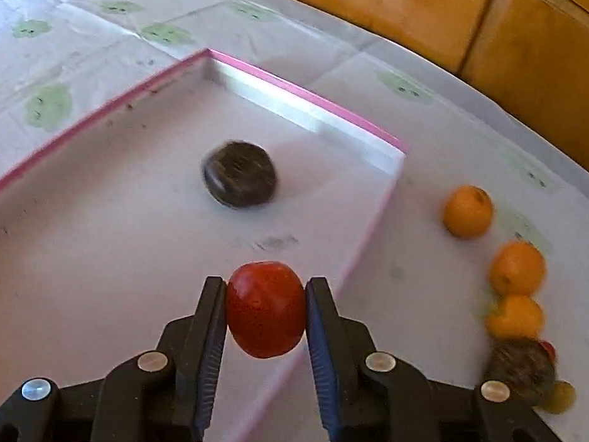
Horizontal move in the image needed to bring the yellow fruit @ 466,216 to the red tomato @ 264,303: left.
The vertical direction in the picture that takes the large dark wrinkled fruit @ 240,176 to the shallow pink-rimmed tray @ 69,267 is down.
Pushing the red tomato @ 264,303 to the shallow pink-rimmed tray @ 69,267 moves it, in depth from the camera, farther
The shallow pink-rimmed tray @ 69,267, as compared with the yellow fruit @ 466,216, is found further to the left in the image.
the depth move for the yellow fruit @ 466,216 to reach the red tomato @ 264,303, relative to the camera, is closer
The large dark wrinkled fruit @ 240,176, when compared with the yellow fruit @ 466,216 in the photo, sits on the left.
